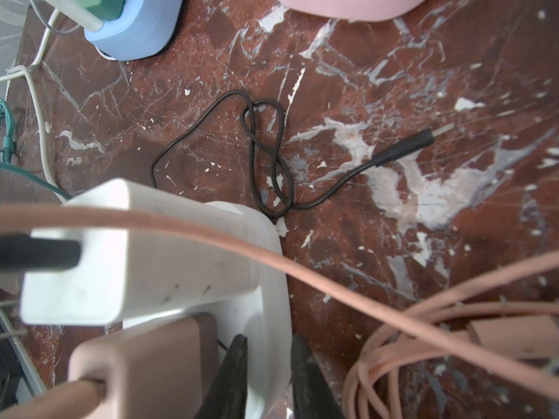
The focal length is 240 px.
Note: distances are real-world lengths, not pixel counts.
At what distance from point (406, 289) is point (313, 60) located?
11.9cm

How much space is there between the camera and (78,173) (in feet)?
0.797

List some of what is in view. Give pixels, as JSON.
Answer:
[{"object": "black cable", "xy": [267, 155]}]

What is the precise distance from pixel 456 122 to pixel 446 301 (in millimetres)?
70

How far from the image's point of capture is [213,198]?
0.155m

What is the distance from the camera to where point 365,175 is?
0.377 ft

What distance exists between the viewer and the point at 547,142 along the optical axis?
0.294ft

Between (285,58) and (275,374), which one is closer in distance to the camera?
(275,374)

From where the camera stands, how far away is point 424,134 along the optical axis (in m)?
0.097

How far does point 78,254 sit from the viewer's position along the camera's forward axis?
5.8 centimetres

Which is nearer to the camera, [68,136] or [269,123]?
[269,123]

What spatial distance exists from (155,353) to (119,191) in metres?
0.050

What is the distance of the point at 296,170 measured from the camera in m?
0.131

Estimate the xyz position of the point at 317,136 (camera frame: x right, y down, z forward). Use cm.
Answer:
(2.0, -3.7, 12.8)

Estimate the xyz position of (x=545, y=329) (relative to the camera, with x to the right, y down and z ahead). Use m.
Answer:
(0.079, 0.034, 0.075)

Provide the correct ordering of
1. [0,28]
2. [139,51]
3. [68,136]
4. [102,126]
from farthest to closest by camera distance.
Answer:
[0,28] > [68,136] > [102,126] > [139,51]

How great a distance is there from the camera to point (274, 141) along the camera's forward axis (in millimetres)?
140

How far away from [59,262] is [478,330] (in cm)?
12.5
